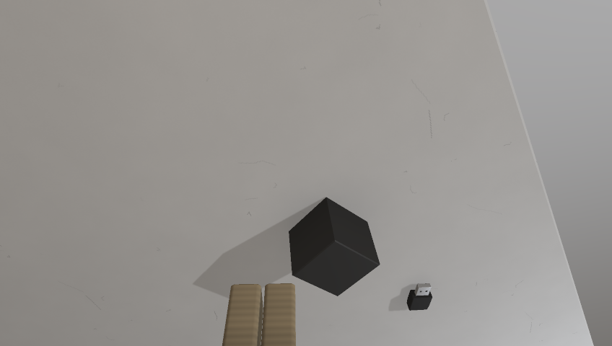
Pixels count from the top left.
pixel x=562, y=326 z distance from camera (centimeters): 44
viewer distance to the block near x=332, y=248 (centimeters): 27
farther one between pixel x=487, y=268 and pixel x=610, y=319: pixel x=610, y=319
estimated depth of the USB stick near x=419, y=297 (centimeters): 37
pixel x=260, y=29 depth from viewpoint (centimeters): 22
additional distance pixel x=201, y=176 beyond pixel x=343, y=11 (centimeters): 6
